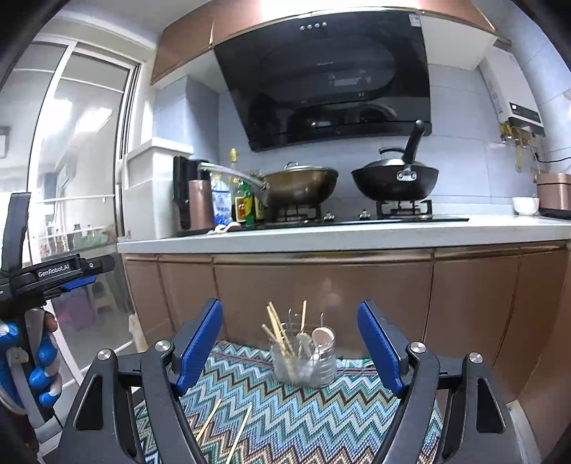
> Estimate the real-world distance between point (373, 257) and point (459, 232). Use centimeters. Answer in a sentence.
That's roughly 21.2 centimeters.
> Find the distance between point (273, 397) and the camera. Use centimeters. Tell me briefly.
Around 39.5 centimeters.
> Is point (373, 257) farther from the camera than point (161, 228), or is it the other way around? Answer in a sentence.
The more distant is point (161, 228).
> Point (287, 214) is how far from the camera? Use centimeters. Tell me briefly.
81.9 centimeters, roughly.
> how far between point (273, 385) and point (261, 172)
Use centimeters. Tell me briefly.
Looks like 97.4 centimeters.
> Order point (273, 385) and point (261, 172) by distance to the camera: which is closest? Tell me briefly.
Point (273, 385), I think.
